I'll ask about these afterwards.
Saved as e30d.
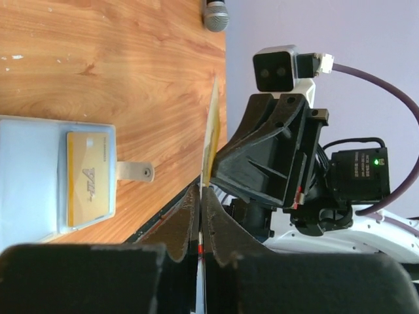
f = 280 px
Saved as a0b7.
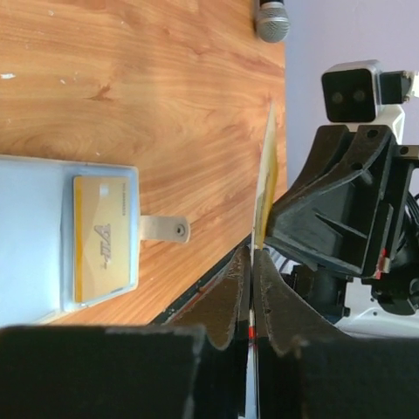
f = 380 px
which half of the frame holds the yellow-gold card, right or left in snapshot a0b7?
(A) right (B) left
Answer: B
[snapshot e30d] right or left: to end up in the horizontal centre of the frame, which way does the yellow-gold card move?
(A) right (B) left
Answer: A
